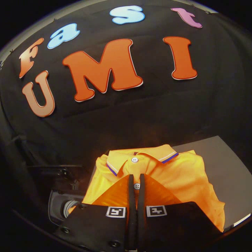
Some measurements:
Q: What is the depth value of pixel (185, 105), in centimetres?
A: Approximately 56cm
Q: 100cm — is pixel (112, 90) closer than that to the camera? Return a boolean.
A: True
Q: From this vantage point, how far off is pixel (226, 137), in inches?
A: Approximately 25in
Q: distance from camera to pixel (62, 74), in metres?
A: Approximately 0.50m
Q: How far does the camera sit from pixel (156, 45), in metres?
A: Approximately 0.40m
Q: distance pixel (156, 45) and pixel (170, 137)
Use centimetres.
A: Approximately 63cm
